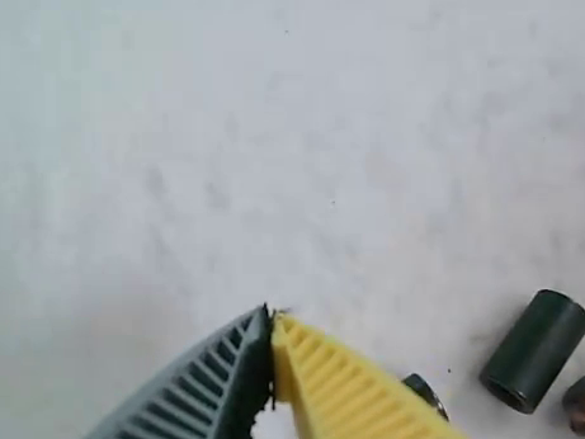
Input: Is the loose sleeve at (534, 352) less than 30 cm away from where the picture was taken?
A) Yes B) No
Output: A
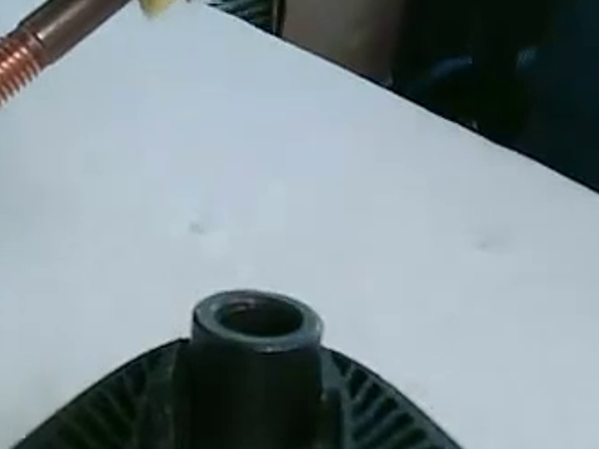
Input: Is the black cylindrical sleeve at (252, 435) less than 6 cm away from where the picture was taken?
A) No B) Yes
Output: A
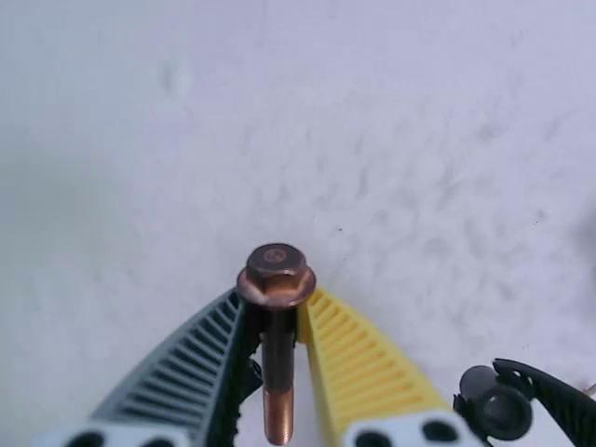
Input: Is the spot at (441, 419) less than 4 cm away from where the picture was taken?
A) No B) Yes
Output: A
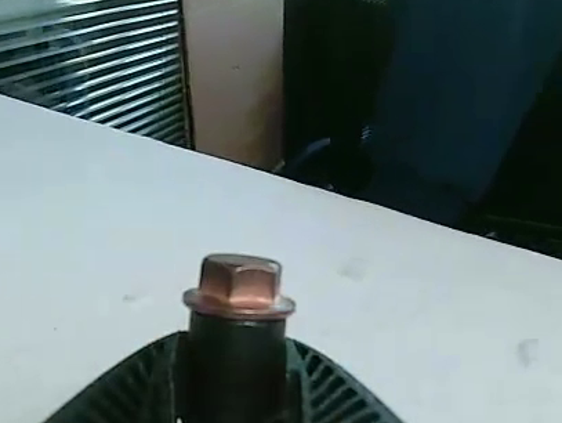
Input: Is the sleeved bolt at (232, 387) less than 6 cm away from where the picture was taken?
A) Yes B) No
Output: B
